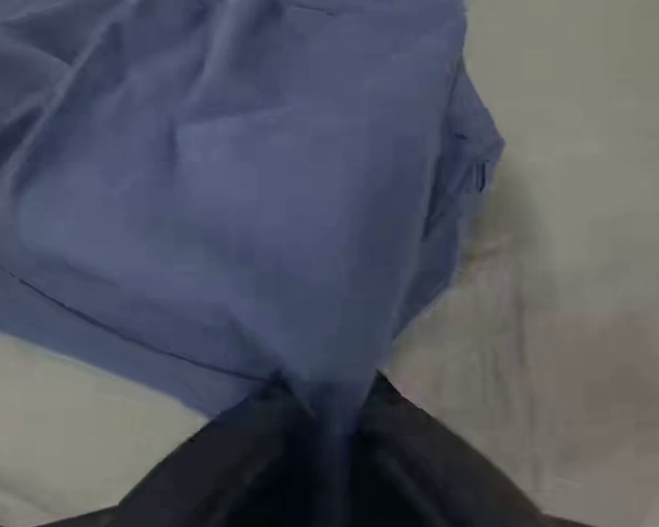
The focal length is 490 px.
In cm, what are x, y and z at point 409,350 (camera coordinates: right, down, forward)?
(2.4, 2.7, 14.7)

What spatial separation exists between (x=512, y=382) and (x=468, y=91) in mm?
109

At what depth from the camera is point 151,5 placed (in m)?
0.212

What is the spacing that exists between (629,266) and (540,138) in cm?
5.7

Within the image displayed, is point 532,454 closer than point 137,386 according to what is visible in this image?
Yes

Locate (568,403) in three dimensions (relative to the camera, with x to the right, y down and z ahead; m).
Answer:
(0.071, 0.045, 0.133)

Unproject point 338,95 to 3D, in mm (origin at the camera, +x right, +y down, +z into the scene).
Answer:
(3, -64, 176)

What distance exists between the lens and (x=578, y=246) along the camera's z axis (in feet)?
0.487

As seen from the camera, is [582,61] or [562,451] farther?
[582,61]

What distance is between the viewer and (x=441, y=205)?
0.159 m

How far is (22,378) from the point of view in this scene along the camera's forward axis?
0.179 meters

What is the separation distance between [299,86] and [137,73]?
8.4 centimetres

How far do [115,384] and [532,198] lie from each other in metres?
0.165

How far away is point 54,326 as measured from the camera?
17.6cm

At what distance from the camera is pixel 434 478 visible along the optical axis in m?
0.072

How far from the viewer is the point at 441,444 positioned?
0.081 m

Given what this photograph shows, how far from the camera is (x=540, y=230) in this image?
6.02 inches

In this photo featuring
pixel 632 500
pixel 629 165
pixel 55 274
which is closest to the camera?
pixel 632 500

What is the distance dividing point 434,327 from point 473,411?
29 mm

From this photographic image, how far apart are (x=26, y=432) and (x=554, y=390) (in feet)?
0.646

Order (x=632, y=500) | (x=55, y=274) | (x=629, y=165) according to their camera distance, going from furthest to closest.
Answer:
(x=55, y=274), (x=629, y=165), (x=632, y=500)

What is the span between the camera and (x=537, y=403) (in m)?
0.136

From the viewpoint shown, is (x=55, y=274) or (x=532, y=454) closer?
(x=532, y=454)
